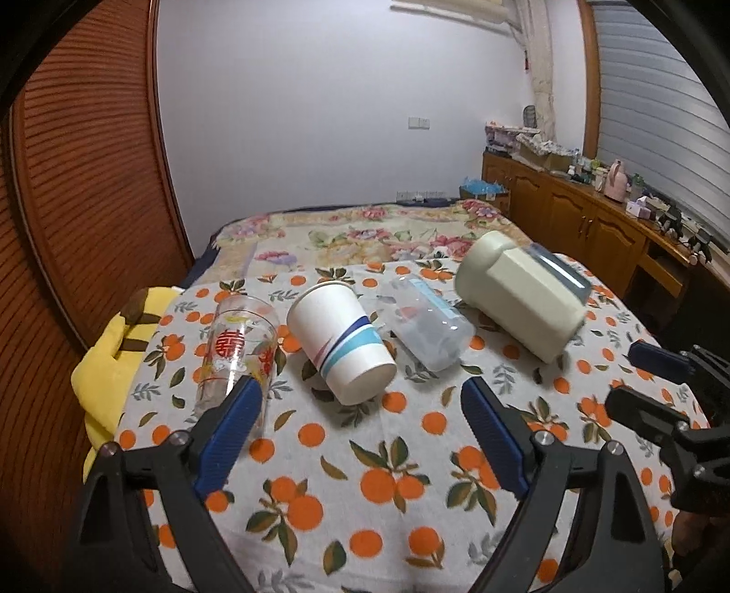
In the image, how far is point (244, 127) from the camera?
5.155 feet

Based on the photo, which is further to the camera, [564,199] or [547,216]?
[547,216]

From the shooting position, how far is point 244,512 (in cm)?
14.1

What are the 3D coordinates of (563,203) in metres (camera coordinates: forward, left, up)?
(1.278, -1.201, 0.592)

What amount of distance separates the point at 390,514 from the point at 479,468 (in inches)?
2.90

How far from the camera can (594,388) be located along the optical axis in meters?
0.21

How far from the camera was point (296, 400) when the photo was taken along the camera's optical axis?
8.75 inches

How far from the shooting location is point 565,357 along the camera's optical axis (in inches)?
9.67

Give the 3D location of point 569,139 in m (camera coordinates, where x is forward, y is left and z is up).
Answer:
(1.373, -1.526, 1.207)

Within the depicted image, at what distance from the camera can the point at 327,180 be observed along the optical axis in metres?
1.96

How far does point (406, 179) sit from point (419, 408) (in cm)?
215.3

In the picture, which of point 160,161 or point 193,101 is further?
point 193,101

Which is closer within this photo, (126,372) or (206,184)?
(126,372)

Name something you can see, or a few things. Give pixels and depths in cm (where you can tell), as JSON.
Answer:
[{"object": "clear plastic cup", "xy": [426, 325]}, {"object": "orange-print tablecloth", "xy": [365, 455], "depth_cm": 18.3}, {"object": "yellow plush toy", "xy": [109, 364]}, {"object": "floral bed", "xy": [365, 236], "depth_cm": 109.9}, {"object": "cream mug", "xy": [515, 300], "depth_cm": 23.6}, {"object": "wooden cabinet", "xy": [592, 219], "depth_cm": 108.4}]

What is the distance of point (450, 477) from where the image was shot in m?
0.17

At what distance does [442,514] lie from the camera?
143 millimetres

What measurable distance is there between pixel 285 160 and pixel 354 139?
0.52 meters

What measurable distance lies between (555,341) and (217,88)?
2.23 m
